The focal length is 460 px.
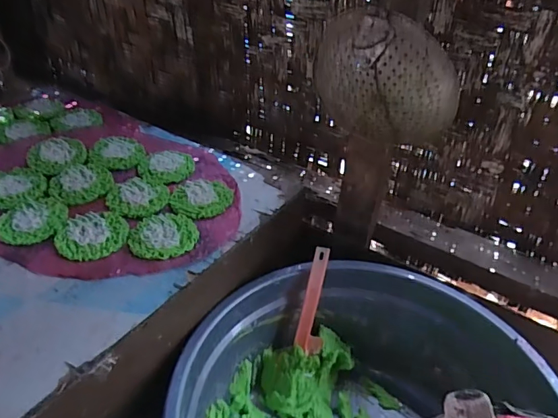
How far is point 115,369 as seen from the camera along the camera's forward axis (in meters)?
0.432

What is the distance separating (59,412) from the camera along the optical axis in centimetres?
39.2

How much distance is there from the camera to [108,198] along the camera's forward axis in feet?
1.953

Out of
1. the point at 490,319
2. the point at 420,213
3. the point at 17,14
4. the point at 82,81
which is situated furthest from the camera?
the point at 82,81

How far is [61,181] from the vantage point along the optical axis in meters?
0.617

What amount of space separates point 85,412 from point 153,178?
314 millimetres

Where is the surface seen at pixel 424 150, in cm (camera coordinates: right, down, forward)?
(23.8, -9.6, 75.4)

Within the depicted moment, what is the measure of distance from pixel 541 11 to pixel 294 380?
568 millimetres

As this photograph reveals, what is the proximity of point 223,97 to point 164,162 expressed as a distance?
298 mm

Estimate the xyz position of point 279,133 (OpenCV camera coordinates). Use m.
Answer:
(0.001, -0.147, 0.897)

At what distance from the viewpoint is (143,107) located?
3.438ft

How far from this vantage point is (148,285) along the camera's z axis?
0.490 m

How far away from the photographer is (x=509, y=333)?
54.7 cm

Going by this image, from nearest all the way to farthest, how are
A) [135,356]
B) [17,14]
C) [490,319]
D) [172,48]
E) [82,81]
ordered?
[135,356], [490,319], [172,48], [17,14], [82,81]

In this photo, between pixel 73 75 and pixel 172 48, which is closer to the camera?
pixel 172 48

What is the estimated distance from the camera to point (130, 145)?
27.36 inches

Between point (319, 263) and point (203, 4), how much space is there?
20.62 inches

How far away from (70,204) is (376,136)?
395mm

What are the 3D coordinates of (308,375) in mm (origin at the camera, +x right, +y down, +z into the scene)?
(40, 230, 637)

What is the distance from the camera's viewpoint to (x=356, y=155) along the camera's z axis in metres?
0.651

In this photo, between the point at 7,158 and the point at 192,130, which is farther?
the point at 192,130

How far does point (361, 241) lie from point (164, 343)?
1.142 feet

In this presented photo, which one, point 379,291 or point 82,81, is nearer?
point 379,291
